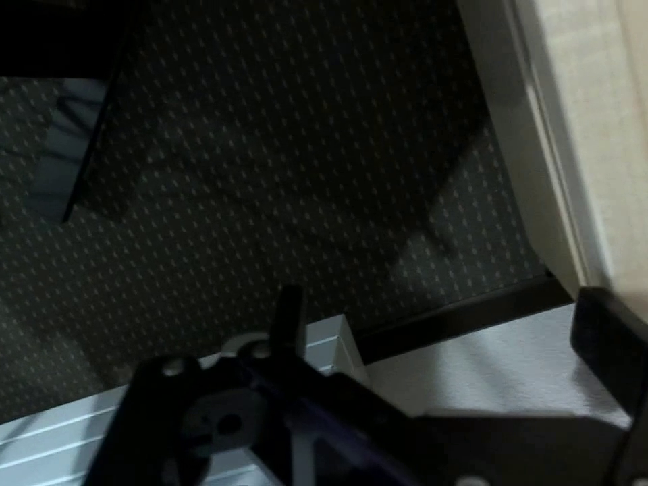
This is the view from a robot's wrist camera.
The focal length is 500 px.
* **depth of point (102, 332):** 1.040 metres.
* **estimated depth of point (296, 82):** 0.823 metres.
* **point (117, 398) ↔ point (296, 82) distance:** 0.593 metres.
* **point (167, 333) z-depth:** 1.018 metres.
